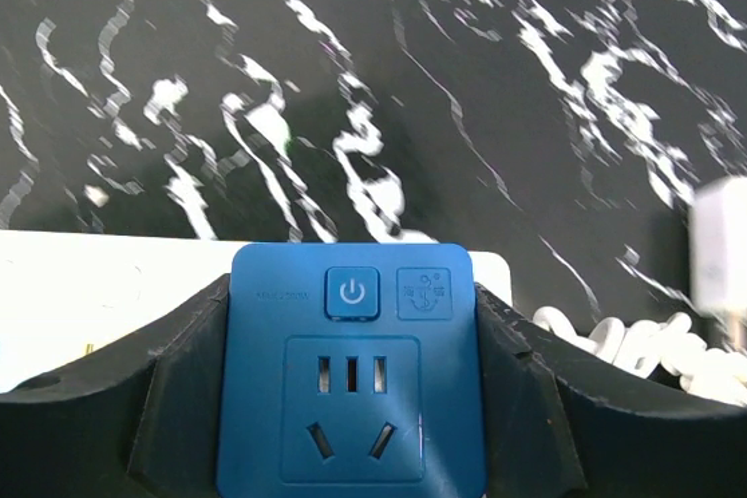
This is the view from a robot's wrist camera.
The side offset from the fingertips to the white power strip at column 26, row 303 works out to 4.3 inches left.
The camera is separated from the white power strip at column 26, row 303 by 6.8 inches.
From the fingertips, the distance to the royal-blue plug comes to 1.5 inches.
